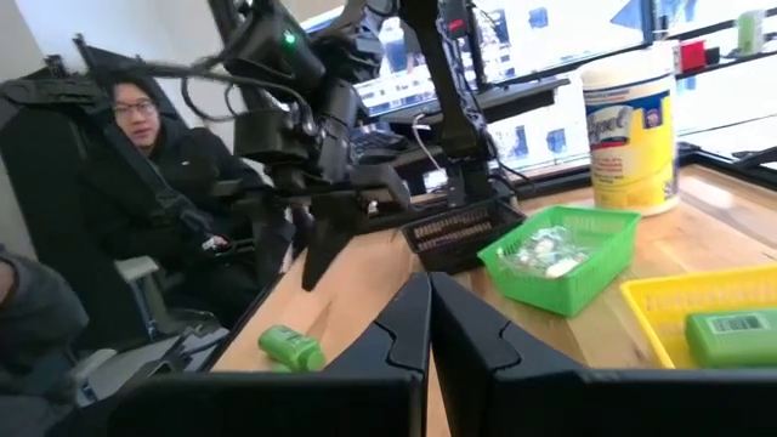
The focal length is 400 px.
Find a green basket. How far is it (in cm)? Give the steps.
Location: (602, 228)
Endpoints: (507, 297), (628, 212)
Size in the image = sqrt((628 - 507)^2 + (297 - 212)^2) = 148 px
Physical size ≈ 16.9 cm
Distance = focal length * physical size / size in the image = 400 * 16.9 / 148 = 45.7 cm
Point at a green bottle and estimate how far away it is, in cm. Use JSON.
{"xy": [289, 347], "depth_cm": 42.9}
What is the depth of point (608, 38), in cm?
328.2
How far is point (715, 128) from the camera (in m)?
3.199
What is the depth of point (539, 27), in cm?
332.5
